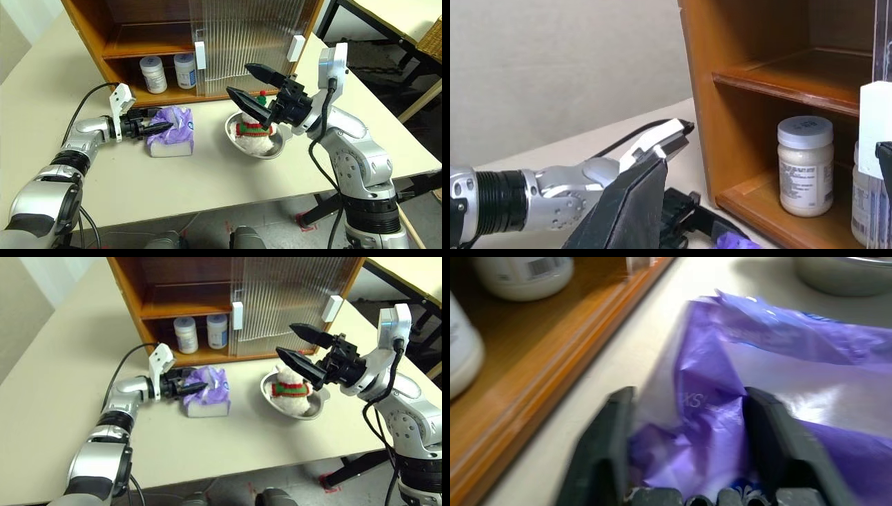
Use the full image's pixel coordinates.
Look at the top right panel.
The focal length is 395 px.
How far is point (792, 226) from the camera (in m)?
0.383
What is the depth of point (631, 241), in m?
0.081
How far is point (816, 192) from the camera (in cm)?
38.1
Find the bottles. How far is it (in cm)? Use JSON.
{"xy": [805, 164], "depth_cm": 36.7}
